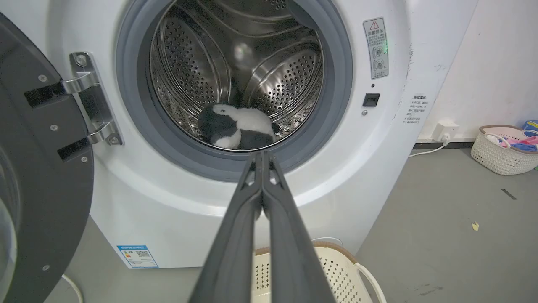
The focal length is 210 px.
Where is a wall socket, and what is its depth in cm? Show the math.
Pixel: (447, 127)
Edges: (440, 141), (450, 120)
Size in pixels = √((450 − 440)² + (141 − 120)²) = 23 px
True size ≈ 11.1 cm
Distance from the camera = focal length × true size ÷ size in pixels = 210 × 11.1 ÷ 23 = 101.3 cm
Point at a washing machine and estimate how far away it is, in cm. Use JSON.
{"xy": [116, 66], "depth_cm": 26.9}
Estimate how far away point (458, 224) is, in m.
0.690
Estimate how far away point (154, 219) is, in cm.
41.4
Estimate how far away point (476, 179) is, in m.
0.883
